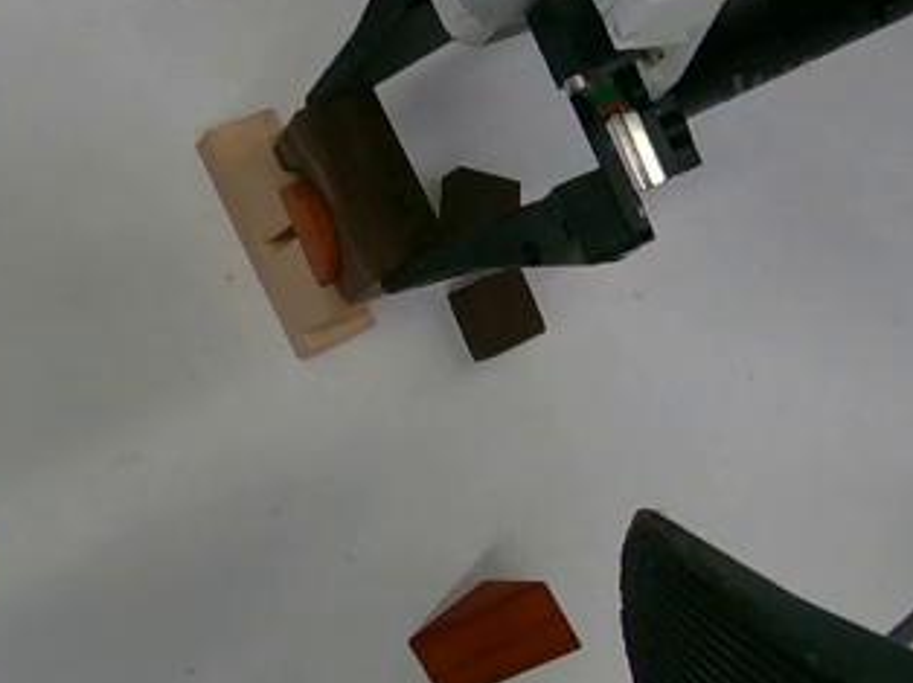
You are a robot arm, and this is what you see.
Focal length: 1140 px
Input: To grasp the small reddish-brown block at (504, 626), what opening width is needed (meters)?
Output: 0.035 m
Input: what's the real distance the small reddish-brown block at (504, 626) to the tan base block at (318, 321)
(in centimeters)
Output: 13.2 cm
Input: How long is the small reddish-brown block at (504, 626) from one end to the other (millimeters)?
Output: 57 mm
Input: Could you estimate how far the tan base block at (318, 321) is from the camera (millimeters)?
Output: 422 mm
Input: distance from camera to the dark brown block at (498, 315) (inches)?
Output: 17.8 in
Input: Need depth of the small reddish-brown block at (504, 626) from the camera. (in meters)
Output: 0.419 m
